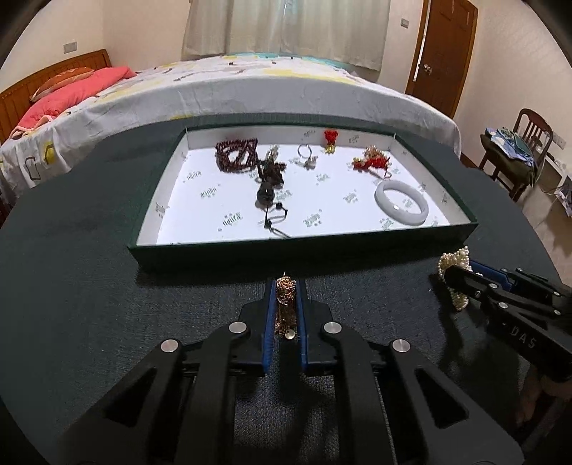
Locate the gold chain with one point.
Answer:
(286,304)

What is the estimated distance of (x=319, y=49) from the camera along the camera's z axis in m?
1.270

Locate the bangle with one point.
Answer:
(400, 207)

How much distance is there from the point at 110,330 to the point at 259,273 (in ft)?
0.407

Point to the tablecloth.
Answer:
(71,286)

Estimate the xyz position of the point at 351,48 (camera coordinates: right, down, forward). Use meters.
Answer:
(0.529, -1.475, 1.264)

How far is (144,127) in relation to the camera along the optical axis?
1.255 feet

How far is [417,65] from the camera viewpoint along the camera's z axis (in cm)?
136.5

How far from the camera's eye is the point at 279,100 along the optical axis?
43.9 centimetres

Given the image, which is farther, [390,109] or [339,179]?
[390,109]

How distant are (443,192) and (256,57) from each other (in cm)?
165.2

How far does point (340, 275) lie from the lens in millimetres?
161

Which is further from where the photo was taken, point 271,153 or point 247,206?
point 271,153

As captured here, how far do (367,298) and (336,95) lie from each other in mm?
475

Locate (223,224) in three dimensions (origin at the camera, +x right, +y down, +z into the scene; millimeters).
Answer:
(-54, -6, 184)

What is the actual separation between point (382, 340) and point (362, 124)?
46.6 centimetres

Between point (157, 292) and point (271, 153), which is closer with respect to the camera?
point (157, 292)

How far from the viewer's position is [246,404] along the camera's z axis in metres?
0.095

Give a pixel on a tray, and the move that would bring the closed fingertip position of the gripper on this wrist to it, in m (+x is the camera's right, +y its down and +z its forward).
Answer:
(321,247), offset (0.024, -0.024, 0.015)

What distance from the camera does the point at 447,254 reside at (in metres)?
0.150

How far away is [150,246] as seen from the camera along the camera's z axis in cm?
12.0
